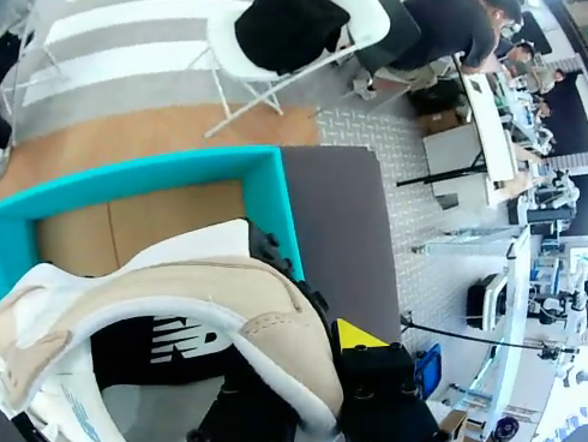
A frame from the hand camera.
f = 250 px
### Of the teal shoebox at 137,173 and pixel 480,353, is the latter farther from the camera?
Yes

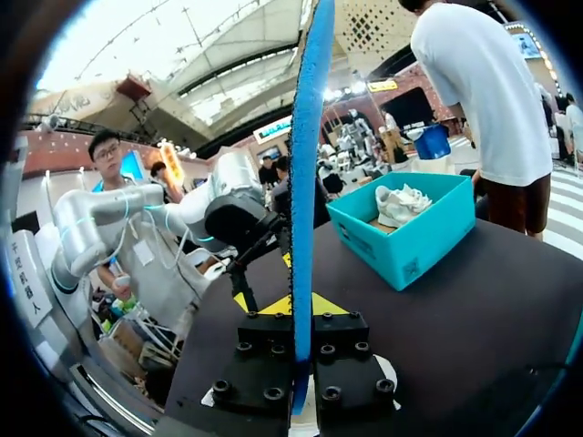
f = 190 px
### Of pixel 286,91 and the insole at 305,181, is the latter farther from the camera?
No

